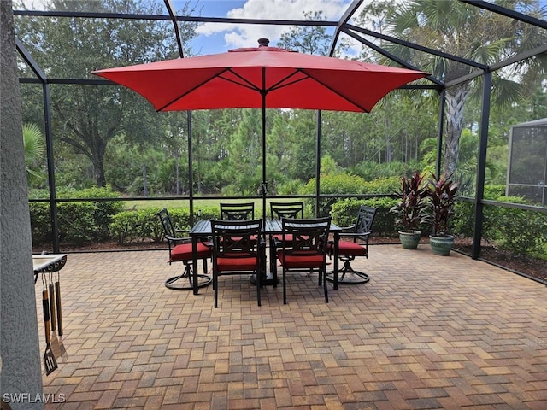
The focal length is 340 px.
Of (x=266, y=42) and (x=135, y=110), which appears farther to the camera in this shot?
(x=135, y=110)

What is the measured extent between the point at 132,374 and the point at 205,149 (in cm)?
567

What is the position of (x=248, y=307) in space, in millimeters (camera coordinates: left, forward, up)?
(248, 3361, -1004)

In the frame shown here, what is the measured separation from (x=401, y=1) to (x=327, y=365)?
20.1 feet

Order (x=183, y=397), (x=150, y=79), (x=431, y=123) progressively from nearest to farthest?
(x=183, y=397) → (x=150, y=79) → (x=431, y=123)

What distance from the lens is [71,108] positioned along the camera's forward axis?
6668 mm

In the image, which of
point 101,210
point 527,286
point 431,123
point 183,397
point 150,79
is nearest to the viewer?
point 183,397

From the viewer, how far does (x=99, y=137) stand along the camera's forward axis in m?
6.82

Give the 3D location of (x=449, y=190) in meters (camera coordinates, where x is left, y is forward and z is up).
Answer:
(-2.80, 5.45, 0.24)

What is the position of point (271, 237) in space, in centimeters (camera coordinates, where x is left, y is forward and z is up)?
(2, 396, -38)

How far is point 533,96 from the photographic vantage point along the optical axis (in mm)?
4418

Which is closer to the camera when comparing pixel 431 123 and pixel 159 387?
pixel 159 387

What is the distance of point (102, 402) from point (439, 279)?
3.76 m

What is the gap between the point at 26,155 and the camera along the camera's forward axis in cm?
490

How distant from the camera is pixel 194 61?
298 cm

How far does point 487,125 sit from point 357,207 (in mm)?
2421

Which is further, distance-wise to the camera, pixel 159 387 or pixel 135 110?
pixel 135 110

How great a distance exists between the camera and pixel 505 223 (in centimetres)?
486

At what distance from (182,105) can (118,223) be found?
9.06 feet

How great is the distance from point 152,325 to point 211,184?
439 centimetres

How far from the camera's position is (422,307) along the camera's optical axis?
132 inches

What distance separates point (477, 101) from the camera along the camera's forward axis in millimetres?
5371

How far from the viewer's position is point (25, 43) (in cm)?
655
